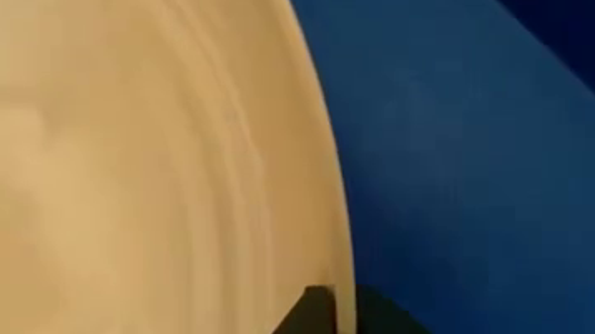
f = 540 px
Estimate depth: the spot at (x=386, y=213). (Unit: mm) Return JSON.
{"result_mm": 157}
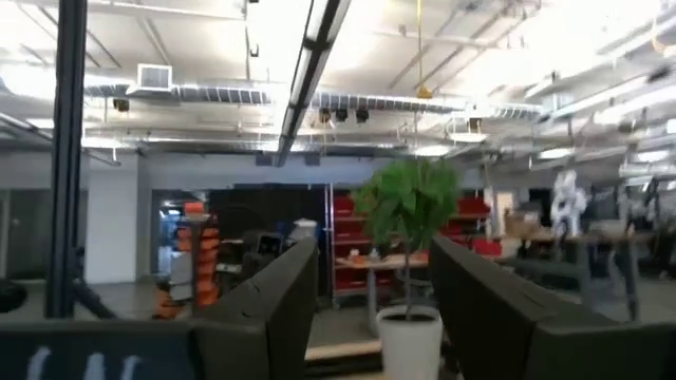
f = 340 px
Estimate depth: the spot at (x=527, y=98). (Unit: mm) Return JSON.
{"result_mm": 4591}
